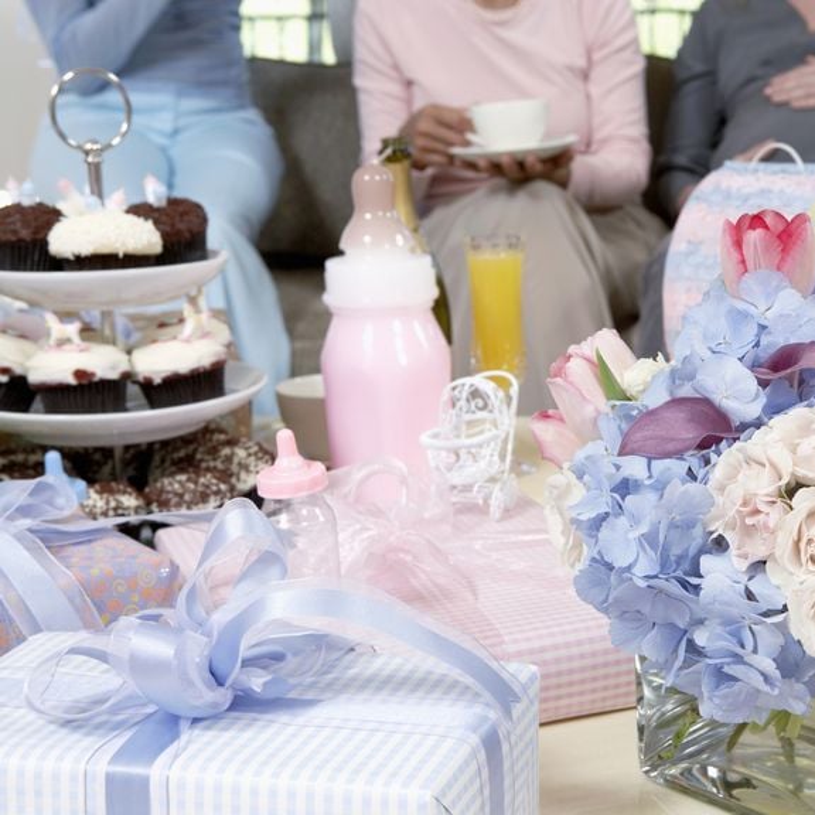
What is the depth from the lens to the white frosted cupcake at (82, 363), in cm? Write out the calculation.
Edges: (26, 364), (130, 365)
Physical span across the view ≈ 7.2 cm
Span in the image = √((130 − 26)² + (365 − 364)²) = 104 px
Focal length ≈ 2500 px
Distance from the camera = focal length × physical span ÷ span in the image = 2500 × 7.2 ÷ 104 = 173.1 cm
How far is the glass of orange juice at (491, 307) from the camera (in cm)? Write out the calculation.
Edges: (494, 236), (496, 370)
Physical span across the view ≈ 11.8 cm
Span in the image = √((496 − 494)² + (370 − 236)²) = 134 px
Distance from the camera = focal length × physical span ÷ span in the image = 2500 × 11.8 ÷ 134 = 220.1 cm
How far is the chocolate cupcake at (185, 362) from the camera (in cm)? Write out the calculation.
Edges: (141, 392), (226, 344)
Physical span across the view ≈ 6.8 cm
Span in the image = √((226 − 141)² + (392 − 344)²) = 98 px
Distance from the camera = focal length × physical span ÷ span in the image = 2500 × 6.8 ÷ 98 = 173.5 cm
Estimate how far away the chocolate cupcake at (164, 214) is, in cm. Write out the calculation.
Edges: (157, 179), (157, 264)
Physical span across the view ≈ 6.0 cm
Span in the image = 264 − 179 = 85 px
Distance from the camera = focal length × physical span ÷ span in the image = 2500 × 6.0 ÷ 85 = 176.5 cm
